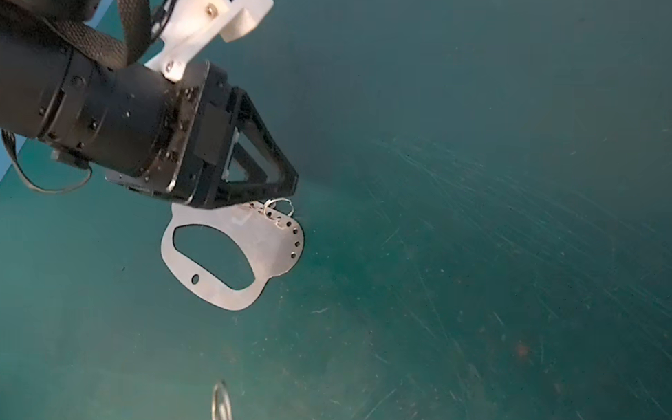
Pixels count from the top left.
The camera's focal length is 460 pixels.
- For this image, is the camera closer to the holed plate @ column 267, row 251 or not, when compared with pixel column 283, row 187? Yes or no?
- No.
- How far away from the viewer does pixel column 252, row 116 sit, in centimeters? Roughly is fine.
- 25 centimeters.
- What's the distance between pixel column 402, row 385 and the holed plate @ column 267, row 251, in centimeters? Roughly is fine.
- 13 centimeters.
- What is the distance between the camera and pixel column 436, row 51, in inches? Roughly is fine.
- 14 inches.
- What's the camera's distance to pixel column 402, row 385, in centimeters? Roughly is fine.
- 27 centimeters.
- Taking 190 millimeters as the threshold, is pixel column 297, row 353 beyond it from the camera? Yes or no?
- Yes.
